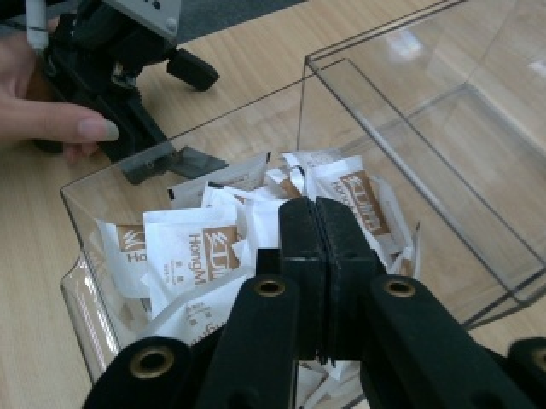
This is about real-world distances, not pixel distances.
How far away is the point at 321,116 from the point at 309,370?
0.143 meters

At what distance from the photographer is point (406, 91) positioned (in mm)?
304

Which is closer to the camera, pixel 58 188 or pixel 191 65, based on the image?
pixel 58 188

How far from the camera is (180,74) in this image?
31.6cm

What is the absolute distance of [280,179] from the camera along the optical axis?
9.33 inches

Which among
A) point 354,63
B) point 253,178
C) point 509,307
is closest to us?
point 509,307

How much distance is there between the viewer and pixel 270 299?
0.070 meters

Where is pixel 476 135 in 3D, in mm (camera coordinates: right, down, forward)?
(174, -59, 313)

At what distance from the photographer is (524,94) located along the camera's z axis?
11.80 inches

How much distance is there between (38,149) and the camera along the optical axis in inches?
12.15

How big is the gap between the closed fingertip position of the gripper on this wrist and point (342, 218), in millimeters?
16

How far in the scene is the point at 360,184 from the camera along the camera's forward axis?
0.228m

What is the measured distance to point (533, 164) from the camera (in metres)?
0.298

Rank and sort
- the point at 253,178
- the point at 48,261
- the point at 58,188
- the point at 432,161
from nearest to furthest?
the point at 432,161 → the point at 253,178 → the point at 48,261 → the point at 58,188

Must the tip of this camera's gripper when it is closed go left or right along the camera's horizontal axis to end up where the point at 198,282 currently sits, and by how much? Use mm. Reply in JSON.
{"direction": "left", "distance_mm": 48}

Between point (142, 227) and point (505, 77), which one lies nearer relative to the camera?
point (142, 227)

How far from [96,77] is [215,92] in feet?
0.419

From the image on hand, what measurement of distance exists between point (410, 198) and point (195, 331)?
0.426 feet

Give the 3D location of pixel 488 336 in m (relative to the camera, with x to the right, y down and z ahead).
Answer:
(0.140, 0.086, 0.236)

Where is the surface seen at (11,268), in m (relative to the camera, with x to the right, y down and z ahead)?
(-0.184, 0.045, 0.261)

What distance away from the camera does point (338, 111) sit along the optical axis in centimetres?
21.2

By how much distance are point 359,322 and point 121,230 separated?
163mm

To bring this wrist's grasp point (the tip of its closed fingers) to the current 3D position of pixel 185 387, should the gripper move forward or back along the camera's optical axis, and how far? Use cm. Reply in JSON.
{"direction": "back", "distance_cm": 5.7}

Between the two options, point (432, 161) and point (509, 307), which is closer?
point (509, 307)

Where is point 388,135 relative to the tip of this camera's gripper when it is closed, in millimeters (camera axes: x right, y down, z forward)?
(45, -42, 66)

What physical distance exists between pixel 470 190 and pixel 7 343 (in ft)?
0.937

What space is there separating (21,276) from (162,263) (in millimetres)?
139
